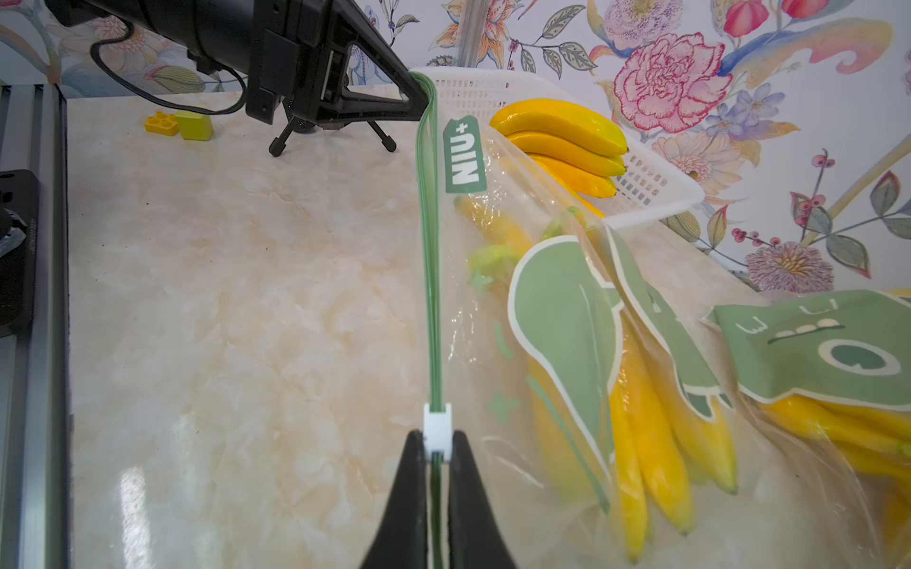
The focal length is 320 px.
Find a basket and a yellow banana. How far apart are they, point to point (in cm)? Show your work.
Basket: at (656, 192), depth: about 42.0 cm
Yellow banana: at (564, 119), depth: about 40.4 cm
Gap in the image plane: about 15.2 cm
Depth gap = 42.0 - 40.4 = 1.6 cm
Straight-line distance = sqrt(gap in the image plane^2 + depth gap^2) = sqrt(15.2^2 + 1.6^2) = 15.3 cm
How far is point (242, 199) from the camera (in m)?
0.377
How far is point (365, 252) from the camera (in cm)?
36.4
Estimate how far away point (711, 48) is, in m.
0.447
